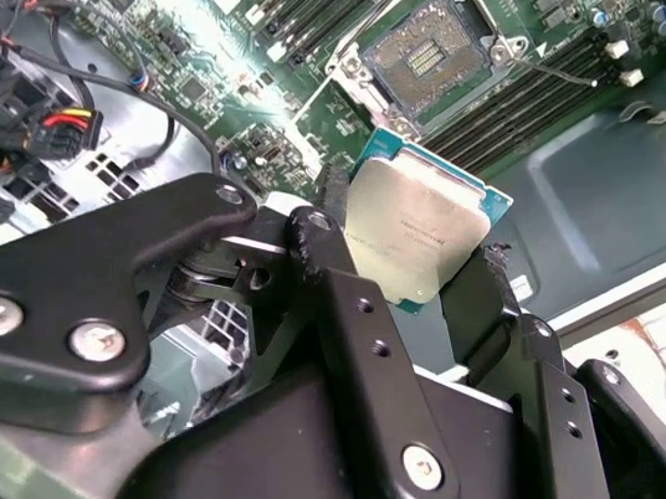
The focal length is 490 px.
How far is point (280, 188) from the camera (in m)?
0.34
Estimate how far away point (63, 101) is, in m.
0.28
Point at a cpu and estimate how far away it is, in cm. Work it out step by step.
Position in the image: (419, 227)
Edge pixels: (348, 190), (466, 258)
Apparent span = √((466 − 348)² + (258 − 190)²) = 136 px
Actual span ≈ 4.2 cm
Distance from the camera = focal length × actual span / apparent span = 490 × 4.2 / 136 = 15.1 cm
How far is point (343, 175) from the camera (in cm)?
13.8
